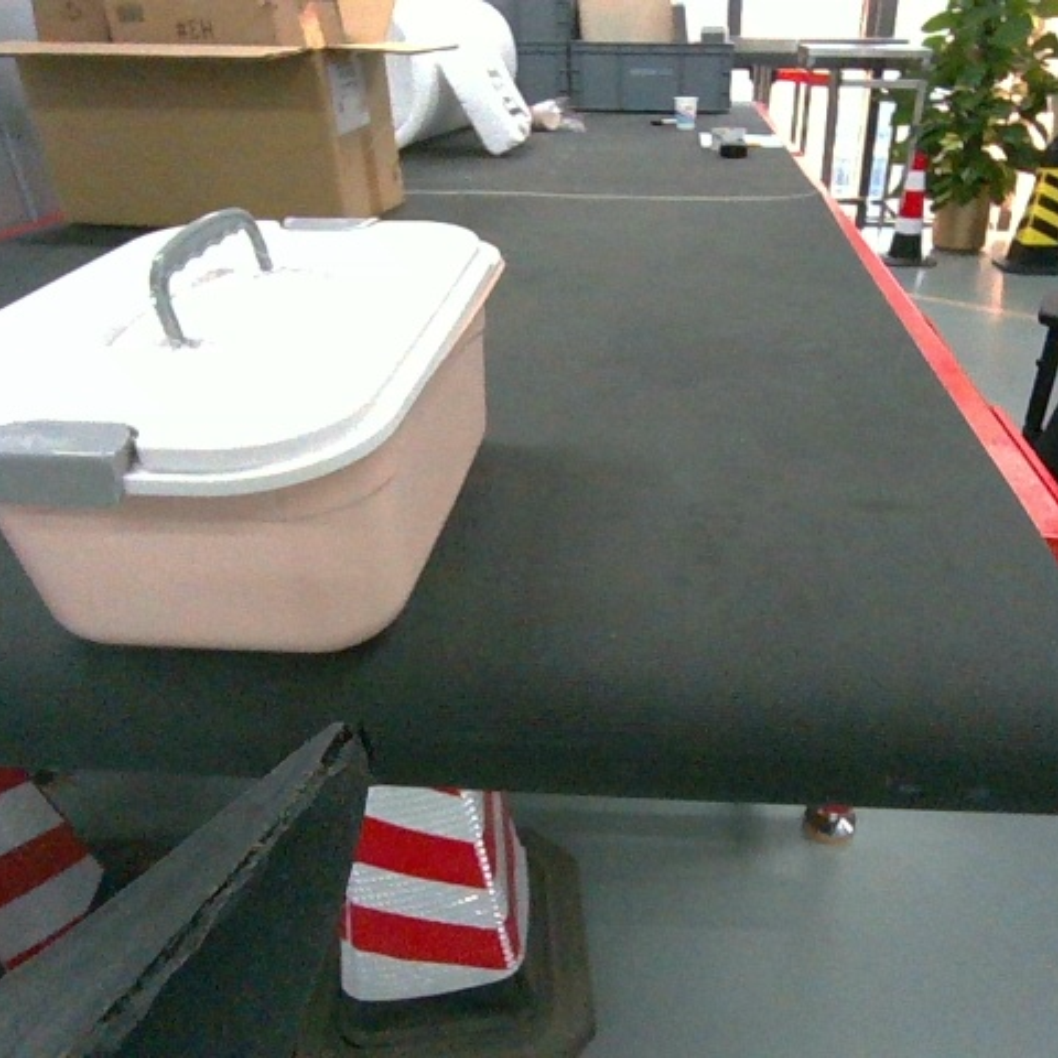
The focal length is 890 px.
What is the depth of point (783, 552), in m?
0.564
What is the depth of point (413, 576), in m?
0.480
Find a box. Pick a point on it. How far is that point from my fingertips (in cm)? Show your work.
Where the fingertips would meet: at (717, 748), depth ≈ 10.1 cm
Box: at (252, 554), depth ≈ 41.6 cm
Forward = object depth − fingertip depth = 41.6 − 10.1 = 31.5 cm
Right of the fingertips ≈ -19.1 cm
Down from the fingertips ≈ -2.0 cm
Total distance = √(forward² + right² + down²) = √(31.5² + (-19.1)² + (-2.0)²) = 36.9 cm
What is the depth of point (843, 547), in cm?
57.0
